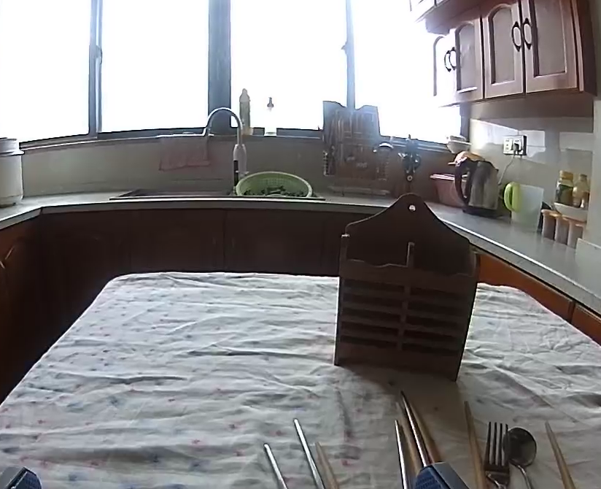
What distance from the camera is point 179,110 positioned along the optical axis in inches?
88.01

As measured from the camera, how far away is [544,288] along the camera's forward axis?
0.867 m

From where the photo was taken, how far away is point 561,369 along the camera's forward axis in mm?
494

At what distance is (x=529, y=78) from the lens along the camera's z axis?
129.9cm

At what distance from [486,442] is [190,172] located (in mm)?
1924

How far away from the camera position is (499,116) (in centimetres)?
197.1

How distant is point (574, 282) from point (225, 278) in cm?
66.1

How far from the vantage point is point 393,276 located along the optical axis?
0.453 m

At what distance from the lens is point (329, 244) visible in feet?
5.387

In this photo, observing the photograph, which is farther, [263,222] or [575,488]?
[263,222]

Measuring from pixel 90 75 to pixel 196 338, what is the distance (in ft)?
7.035

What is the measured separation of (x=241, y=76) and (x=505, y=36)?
132.9 cm

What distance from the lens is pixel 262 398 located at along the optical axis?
0.391 meters

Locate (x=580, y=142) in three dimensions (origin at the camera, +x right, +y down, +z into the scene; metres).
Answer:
(1.043, -0.427, 1.417)

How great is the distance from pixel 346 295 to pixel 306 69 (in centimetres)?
204.4

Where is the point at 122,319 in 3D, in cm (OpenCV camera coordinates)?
(-23.6, 9.5, 56.1)

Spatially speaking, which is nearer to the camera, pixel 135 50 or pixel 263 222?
pixel 263 222

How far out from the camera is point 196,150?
6.767 ft

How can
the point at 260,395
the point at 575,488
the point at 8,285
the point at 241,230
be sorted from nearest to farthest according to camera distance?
the point at 575,488 < the point at 260,395 < the point at 8,285 < the point at 241,230

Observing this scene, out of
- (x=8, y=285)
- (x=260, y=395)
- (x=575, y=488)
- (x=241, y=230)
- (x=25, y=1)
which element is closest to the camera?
(x=575, y=488)

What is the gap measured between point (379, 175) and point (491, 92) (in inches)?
25.60

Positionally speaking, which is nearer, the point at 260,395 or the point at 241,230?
the point at 260,395

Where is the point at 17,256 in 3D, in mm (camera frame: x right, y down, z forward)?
(-965, 4, 1342)
